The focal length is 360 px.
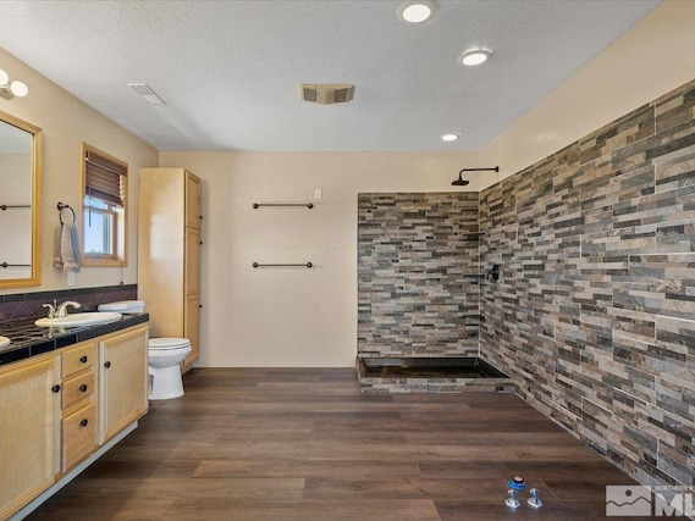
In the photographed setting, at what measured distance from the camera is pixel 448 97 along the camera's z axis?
9.04 feet

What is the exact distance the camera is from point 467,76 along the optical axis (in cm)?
246

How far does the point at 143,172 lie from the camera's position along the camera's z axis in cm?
355

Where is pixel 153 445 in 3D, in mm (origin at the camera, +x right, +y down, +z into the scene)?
(-1249, 1193, 2325)

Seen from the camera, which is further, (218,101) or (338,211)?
(338,211)

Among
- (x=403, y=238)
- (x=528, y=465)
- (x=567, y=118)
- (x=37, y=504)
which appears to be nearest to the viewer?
(x=37, y=504)

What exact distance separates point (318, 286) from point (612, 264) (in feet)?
8.91

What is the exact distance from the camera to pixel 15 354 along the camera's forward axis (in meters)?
1.52

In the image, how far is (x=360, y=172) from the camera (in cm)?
410

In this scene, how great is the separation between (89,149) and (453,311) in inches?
148

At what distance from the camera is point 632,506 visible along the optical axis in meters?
1.77

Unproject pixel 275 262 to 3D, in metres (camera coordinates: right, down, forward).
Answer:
(-0.80, 0.03, 4.05)

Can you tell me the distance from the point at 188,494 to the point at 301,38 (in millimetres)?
2508

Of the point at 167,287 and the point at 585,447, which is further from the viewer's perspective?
the point at 167,287

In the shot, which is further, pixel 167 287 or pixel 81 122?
pixel 167 287

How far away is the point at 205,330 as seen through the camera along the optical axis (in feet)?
13.1

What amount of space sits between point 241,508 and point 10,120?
8.47 feet

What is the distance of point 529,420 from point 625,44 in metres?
2.48

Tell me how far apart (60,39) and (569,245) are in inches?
132

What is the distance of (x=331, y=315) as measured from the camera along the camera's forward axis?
4.08m

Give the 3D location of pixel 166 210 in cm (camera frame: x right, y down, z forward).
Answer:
(-178, -49, 356)

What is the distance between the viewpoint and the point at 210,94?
8.82 feet

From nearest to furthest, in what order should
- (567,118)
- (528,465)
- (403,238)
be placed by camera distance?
(528,465) < (567,118) < (403,238)
